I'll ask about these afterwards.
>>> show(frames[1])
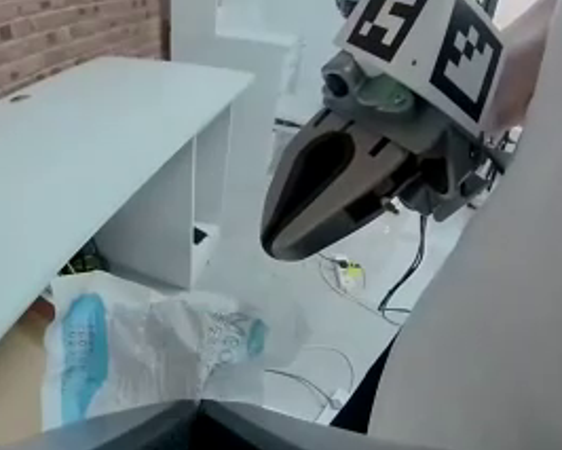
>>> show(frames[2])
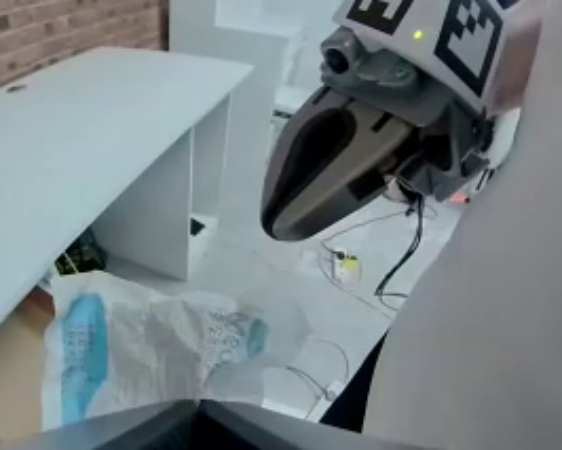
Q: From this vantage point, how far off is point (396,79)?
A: 0.18 meters
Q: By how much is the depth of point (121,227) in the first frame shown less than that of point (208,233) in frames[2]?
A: 0.34 meters
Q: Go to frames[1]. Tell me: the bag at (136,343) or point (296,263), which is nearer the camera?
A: the bag at (136,343)
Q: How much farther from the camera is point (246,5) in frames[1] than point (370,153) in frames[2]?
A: 2.04 meters
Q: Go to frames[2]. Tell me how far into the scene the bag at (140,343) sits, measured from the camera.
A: 0.12 meters
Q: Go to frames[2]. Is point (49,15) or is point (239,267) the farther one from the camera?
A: point (239,267)
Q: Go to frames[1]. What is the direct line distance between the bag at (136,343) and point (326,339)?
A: 1.29 meters
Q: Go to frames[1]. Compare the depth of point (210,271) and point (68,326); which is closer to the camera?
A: point (68,326)
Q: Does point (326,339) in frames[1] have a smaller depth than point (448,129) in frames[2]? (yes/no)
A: no
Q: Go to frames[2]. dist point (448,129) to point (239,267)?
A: 1.35 meters
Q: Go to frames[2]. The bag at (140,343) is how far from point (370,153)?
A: 0.16 meters
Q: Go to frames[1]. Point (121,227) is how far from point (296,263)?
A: 0.87 meters
